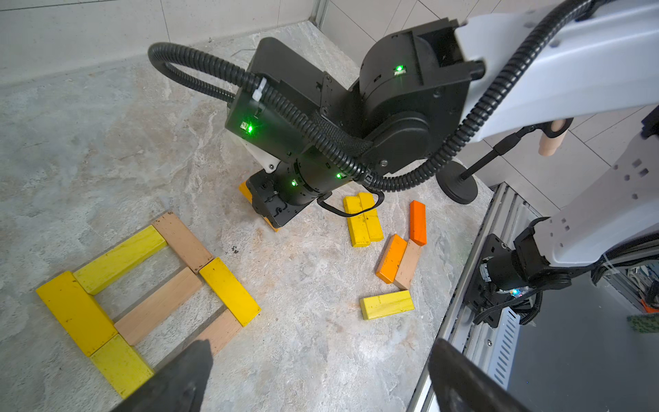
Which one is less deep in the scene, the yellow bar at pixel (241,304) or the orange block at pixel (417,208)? The yellow bar.
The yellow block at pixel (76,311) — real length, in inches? 3.5 inches.
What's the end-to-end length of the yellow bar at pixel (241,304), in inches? 3.5 inches.
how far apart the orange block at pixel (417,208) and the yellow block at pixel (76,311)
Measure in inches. 20.8 inches.
